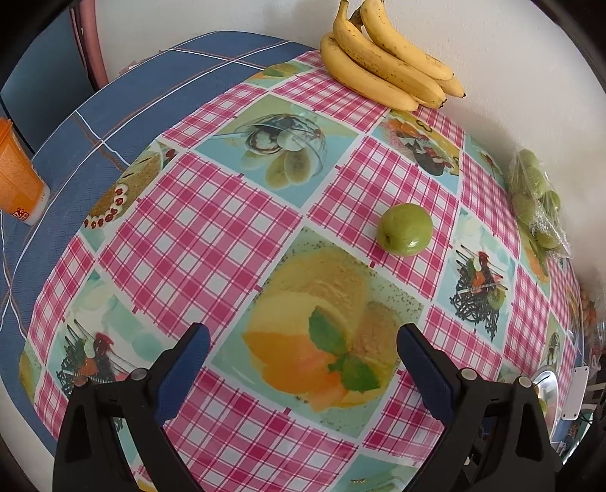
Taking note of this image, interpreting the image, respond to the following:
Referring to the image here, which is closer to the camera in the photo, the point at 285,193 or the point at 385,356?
the point at 385,356

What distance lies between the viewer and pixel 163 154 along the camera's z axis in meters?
0.171

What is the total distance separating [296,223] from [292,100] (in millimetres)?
161

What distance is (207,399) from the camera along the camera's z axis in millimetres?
120

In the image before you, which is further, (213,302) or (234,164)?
(234,164)

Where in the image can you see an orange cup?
(17, 174)

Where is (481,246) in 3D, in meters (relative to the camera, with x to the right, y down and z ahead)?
(0.192, -0.015, 0.194)

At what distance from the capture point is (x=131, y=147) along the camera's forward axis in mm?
170

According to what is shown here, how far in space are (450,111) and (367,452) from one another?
1.510ft

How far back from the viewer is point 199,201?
16.2cm

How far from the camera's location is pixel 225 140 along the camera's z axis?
18.5cm

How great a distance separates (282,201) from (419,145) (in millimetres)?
186

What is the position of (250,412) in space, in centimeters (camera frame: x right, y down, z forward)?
(-3.3, 9.6, 12.2)

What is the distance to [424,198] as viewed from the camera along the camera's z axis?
0.198 metres

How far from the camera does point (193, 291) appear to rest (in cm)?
14.2

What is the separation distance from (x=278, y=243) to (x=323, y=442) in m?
0.144

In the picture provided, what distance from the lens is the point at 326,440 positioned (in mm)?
122

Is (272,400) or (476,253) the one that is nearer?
(272,400)
